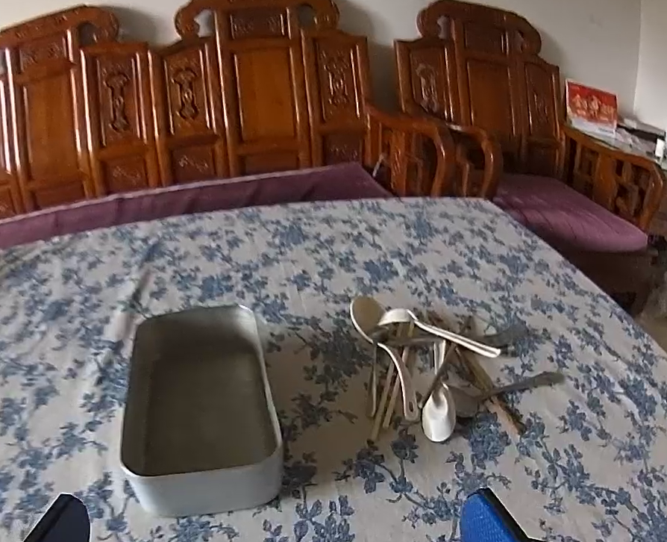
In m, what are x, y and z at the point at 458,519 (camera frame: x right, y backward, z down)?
(0.103, -0.309, 0.186)

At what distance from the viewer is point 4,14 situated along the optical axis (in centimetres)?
110.8

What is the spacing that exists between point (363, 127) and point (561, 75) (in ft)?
3.068

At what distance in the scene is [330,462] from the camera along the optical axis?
35.8 cm

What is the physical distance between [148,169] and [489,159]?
3.336ft

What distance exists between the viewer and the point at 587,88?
161.5 centimetres

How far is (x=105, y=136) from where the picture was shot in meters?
1.315

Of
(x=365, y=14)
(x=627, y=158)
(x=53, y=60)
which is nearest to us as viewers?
(x=53, y=60)

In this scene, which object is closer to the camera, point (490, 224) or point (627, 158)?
point (490, 224)

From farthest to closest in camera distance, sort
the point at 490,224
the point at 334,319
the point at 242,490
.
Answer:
1. the point at 490,224
2. the point at 334,319
3. the point at 242,490

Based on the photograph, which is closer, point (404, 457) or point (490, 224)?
point (404, 457)

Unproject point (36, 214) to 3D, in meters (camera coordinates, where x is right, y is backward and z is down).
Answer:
(-0.914, -1.227, -0.222)

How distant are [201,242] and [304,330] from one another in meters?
0.298

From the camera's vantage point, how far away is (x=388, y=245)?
0.730 meters

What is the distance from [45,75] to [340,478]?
5.006ft

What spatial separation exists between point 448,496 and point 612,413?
0.234 meters

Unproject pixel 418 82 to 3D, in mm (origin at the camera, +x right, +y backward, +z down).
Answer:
(310, -1512, -673)

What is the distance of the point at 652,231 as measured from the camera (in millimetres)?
1278

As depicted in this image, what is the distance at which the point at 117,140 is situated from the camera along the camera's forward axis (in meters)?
1.328

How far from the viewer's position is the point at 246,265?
658 millimetres

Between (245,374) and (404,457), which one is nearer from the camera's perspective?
(404,457)

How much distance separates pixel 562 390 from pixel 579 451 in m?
0.088

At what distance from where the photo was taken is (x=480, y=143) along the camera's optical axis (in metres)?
1.056
